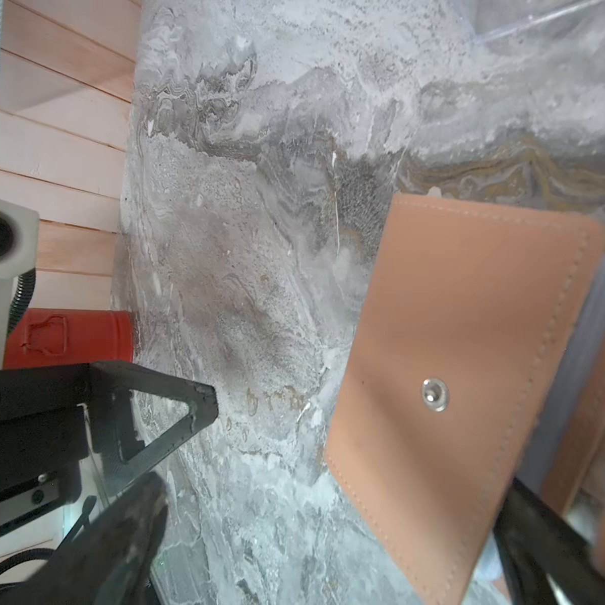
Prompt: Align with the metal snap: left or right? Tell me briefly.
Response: I'm going with right.

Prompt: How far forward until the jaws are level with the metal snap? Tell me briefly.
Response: That'd be 0.017 metres.

